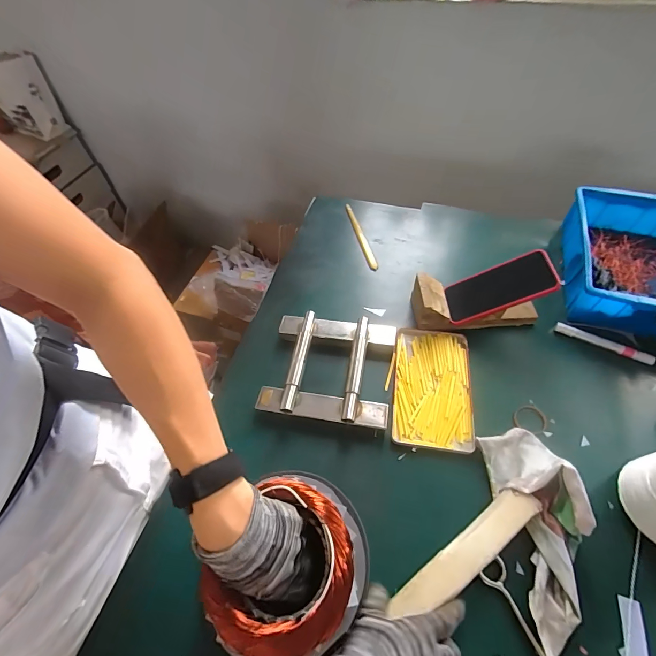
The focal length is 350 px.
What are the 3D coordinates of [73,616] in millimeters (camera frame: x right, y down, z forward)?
(-271, 307, 371)

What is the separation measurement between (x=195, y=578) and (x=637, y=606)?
1.696ft

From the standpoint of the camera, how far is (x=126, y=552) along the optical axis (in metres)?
0.444

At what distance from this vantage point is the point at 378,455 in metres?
0.494

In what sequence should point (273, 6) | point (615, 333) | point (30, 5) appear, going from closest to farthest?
point (615, 333), point (273, 6), point (30, 5)

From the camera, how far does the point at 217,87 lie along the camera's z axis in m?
1.481

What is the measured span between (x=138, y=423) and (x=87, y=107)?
1861 millimetres

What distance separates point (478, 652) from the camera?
372 millimetres

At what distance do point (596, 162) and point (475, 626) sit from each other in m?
1.473

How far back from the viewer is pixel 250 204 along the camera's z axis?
1.619 metres

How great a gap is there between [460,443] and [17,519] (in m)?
0.483

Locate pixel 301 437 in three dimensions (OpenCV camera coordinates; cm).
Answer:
(-3.9, 16.2, 51.5)

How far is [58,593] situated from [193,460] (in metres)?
0.252

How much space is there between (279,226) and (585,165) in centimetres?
112.7

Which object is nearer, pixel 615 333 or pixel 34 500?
pixel 34 500

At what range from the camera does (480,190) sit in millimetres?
1473

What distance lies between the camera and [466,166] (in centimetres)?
141.7

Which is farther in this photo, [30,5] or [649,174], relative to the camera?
[30,5]

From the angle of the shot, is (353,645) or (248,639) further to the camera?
(353,645)

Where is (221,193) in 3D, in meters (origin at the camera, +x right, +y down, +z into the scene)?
(-0.508, -0.644, 1.668)

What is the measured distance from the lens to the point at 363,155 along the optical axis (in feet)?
5.067

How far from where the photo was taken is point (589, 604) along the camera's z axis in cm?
39.1

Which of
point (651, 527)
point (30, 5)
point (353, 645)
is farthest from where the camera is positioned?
point (30, 5)
